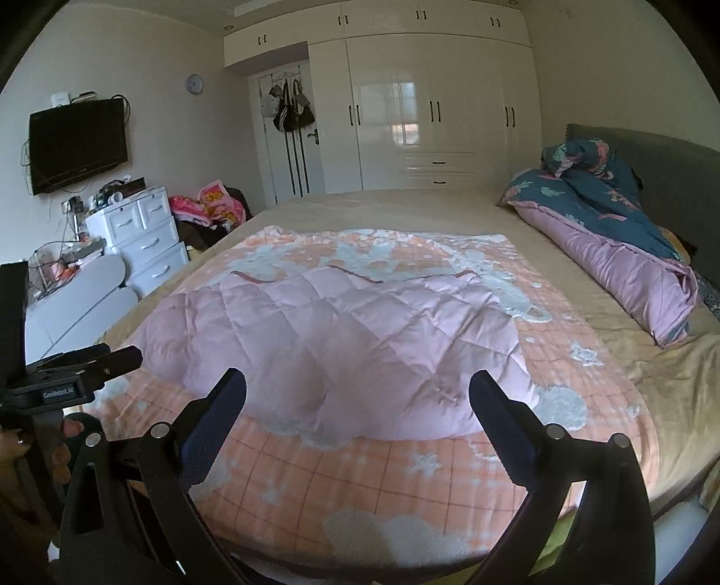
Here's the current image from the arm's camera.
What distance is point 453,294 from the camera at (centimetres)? 39.9
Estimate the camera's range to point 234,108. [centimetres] 244.5
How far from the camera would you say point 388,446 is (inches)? 11.3
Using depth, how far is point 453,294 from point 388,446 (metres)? 0.235
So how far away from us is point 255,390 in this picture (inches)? 11.3
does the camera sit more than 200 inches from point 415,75 nope
